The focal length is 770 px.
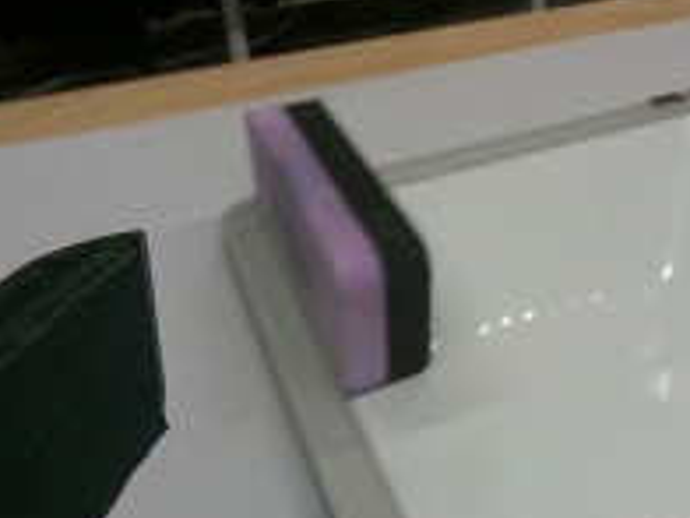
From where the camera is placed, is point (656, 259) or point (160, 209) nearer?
point (656, 259)

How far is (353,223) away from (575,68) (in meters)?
0.262

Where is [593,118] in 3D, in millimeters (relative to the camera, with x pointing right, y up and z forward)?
(121, 69, 359)

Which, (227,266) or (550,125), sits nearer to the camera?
(227,266)

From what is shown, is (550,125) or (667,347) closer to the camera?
(667,347)

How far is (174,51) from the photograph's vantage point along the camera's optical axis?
1940 mm

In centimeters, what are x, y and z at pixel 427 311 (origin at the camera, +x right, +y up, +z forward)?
(2.4, -1.5, 22.0)

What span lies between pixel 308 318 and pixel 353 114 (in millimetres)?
165

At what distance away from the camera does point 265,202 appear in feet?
0.974

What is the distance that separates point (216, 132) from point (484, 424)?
230mm

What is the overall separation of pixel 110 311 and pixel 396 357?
153mm

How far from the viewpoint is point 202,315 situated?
28.8cm

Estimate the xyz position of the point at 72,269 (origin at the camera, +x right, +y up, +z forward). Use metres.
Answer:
(-0.027, -0.001, 0.081)

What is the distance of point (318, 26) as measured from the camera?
2074mm

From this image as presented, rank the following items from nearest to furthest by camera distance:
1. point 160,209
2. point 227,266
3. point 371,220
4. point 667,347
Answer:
1. point 371,220
2. point 667,347
3. point 227,266
4. point 160,209

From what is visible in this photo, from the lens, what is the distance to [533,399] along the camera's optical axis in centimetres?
23.0

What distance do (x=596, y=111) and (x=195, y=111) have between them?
211 mm

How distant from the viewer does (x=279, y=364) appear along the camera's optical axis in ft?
0.826

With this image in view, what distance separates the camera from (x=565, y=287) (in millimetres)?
269

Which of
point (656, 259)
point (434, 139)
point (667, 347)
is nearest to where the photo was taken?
point (667, 347)

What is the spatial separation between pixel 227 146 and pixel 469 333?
18.2 centimetres

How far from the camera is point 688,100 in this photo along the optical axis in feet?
1.191

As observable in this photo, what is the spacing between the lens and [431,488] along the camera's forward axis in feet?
0.692
